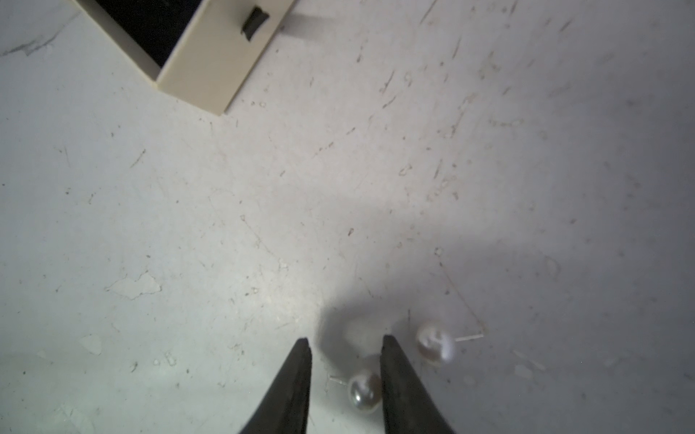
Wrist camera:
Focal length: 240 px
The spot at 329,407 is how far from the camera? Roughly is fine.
approx. 10 cm
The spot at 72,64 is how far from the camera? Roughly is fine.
approx. 14 cm
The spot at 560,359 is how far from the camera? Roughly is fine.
approx. 8 cm
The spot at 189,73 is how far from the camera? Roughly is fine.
approx. 9 cm
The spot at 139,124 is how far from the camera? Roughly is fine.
approx. 13 cm
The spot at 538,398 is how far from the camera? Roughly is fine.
approx. 9 cm
